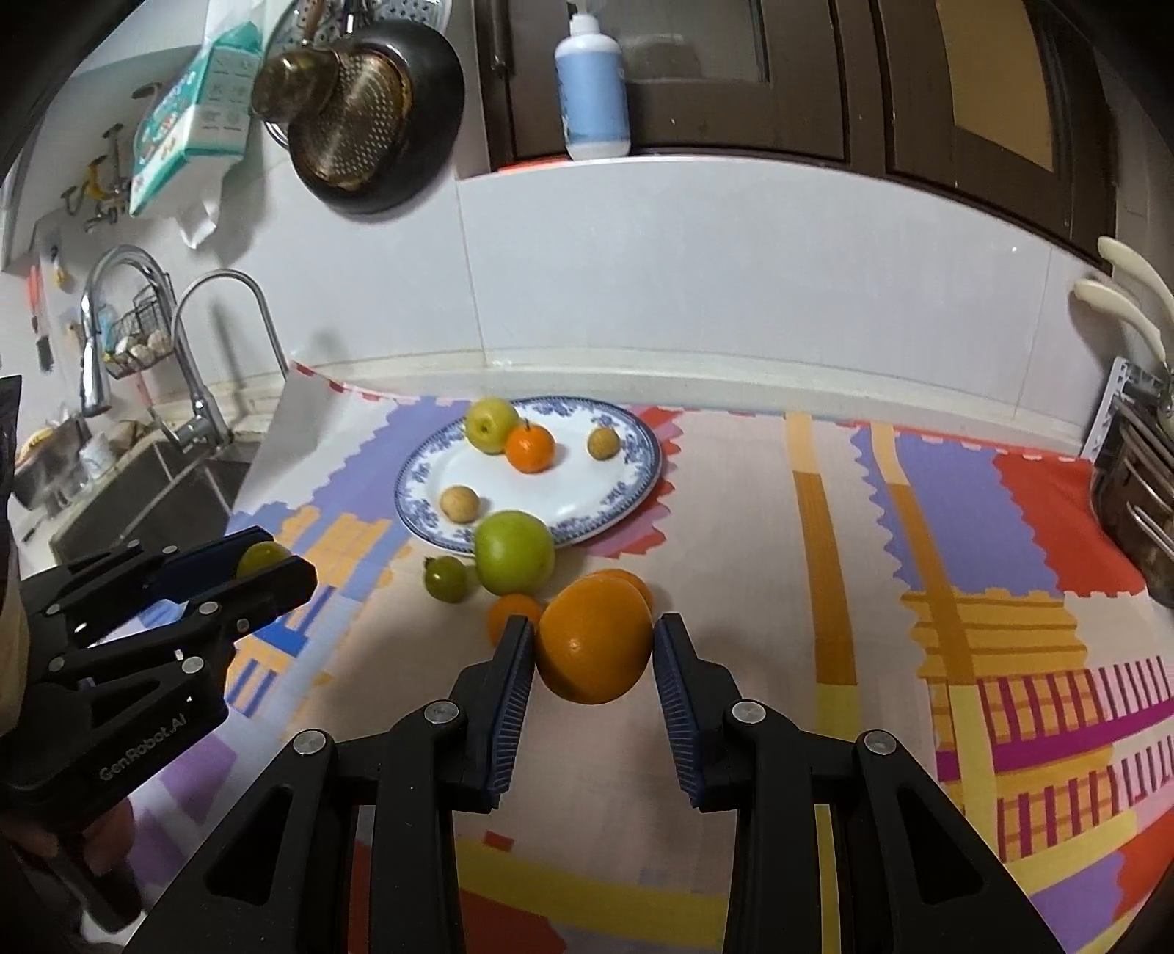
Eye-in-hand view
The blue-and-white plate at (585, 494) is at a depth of 34.1 centimeters.
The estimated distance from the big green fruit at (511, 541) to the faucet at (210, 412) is 64.4 centimeters.
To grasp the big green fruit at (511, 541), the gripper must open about 4.5 centimeters.
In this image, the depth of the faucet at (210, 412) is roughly 51.0 centimeters.
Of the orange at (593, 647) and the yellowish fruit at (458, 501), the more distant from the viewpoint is the yellowish fruit.
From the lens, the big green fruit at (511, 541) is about 23.9 centimeters away.
